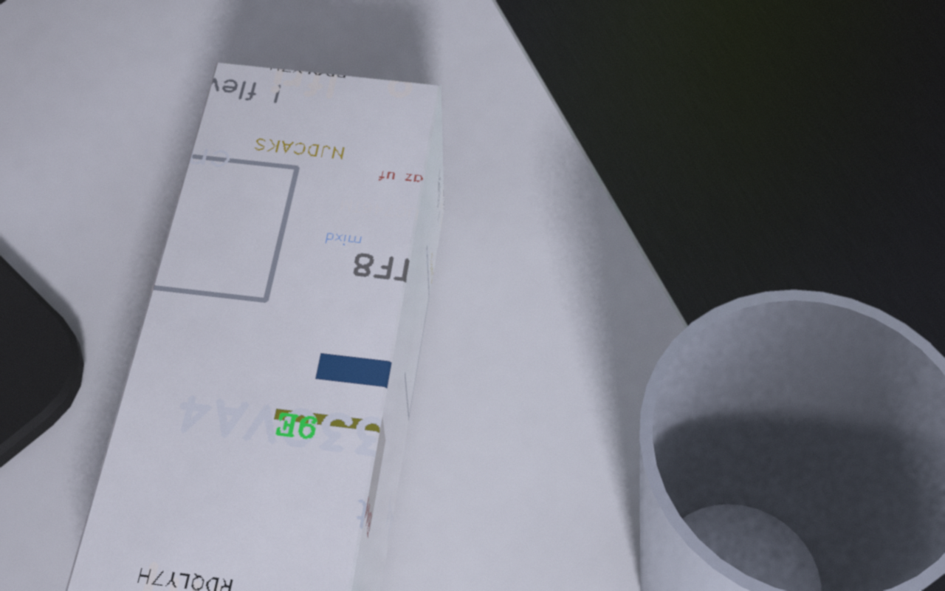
<question>What is the distance between the camera and the spot at column 688, row 1?</question>
<answer>1.370 m</answer>
<question>Guess how far the spot at column 828, row 349 is from the lens.</question>
<answer>0.350 m</answer>
<question>Let me know the depth of the spot at column 394, row 443.</question>
<answer>0.403 m</answer>
